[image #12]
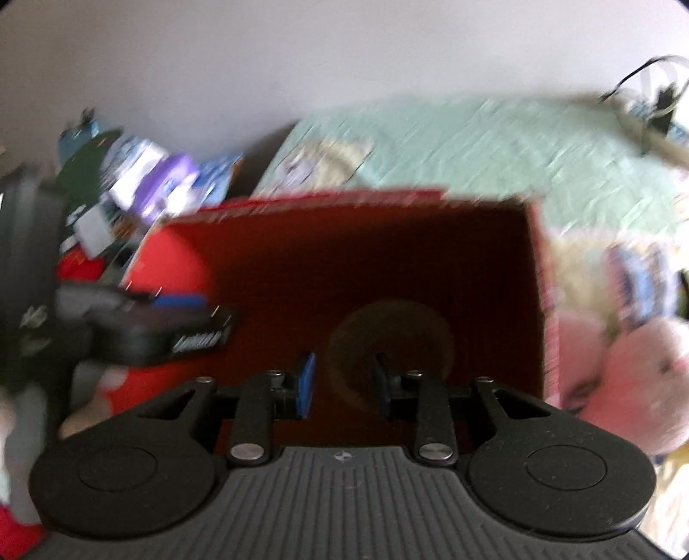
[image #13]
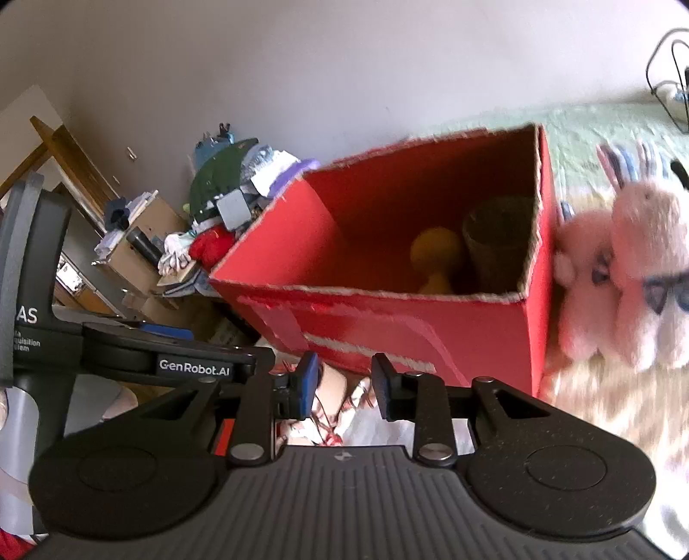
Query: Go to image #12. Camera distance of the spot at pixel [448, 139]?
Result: I'd estimate 0.413 metres.
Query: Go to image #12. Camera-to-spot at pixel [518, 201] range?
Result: The depth is 0.157 metres.
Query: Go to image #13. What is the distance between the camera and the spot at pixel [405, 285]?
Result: The camera is 0.361 metres from the spot at pixel [405, 285].
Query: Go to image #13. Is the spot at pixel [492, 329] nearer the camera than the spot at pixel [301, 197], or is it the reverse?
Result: I'd say the spot at pixel [492, 329].
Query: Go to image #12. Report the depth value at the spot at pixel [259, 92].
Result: The camera is 0.539 metres from the spot at pixel [259, 92].
